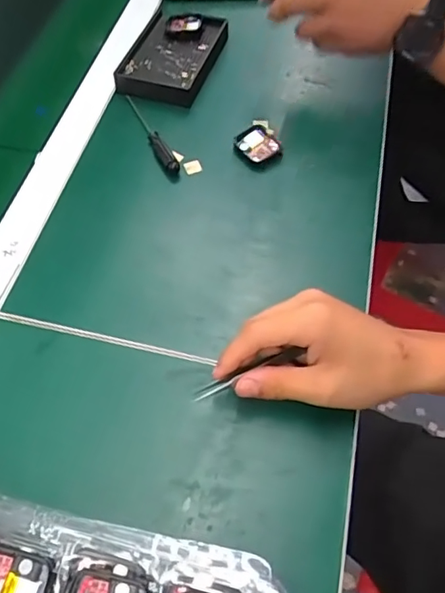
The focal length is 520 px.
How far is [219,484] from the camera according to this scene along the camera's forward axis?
35.9 centimetres

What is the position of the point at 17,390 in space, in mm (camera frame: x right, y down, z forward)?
(-158, 72, 394)

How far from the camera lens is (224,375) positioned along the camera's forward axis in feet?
1.182

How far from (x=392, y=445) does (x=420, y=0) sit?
1.532ft

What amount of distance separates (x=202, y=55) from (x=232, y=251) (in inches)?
10.83

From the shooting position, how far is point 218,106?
0.565 m

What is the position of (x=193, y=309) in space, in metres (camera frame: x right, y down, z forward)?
(-0.024, 0.011, 0.434)

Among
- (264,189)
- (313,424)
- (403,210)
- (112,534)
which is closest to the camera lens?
(112,534)

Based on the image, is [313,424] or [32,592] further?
[313,424]

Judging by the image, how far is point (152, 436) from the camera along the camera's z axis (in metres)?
0.380

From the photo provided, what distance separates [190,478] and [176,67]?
44.0cm

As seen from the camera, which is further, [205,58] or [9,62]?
[9,62]

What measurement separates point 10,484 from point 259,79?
483 mm

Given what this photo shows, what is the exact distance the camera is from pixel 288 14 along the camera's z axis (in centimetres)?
51.7

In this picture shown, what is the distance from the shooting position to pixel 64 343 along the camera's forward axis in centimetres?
41.2

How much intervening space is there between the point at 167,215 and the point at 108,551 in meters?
0.303

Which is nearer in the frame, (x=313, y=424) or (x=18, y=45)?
(x=313, y=424)

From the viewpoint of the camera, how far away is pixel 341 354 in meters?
0.342

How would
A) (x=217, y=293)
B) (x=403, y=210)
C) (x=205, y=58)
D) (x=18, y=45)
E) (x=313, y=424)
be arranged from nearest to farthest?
(x=313, y=424) < (x=217, y=293) < (x=205, y=58) < (x=403, y=210) < (x=18, y=45)

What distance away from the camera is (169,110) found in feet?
1.830

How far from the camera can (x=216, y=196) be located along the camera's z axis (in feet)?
1.641

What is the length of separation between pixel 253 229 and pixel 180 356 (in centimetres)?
14.1

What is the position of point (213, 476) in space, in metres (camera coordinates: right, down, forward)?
(-0.007, 0.124, 0.363)
